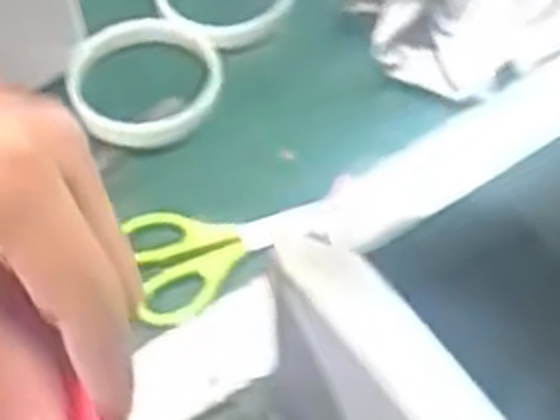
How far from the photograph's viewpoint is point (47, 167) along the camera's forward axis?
0.280 meters

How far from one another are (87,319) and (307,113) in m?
0.438

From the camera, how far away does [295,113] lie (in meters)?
0.719

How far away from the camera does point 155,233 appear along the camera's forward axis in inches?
26.40

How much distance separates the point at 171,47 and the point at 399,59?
0.443 ft

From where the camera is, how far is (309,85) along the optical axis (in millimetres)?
719

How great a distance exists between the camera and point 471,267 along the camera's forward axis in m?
0.625

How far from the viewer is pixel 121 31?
73.8 cm

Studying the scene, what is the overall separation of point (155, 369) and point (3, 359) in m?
0.342

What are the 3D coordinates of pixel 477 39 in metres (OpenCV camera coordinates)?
(0.109, -0.095, 0.704)

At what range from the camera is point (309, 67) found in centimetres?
72.4

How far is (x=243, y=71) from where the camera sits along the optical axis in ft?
2.432

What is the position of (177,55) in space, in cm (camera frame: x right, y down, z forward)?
(-6.0, -9.0, 74.4)

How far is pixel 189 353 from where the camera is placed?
0.636 m

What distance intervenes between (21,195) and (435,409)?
10.0cm

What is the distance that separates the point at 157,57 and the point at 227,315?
7.10 inches

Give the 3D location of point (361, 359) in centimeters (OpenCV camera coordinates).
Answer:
(1.8, 3.3, 28.9)

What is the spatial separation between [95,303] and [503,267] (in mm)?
363
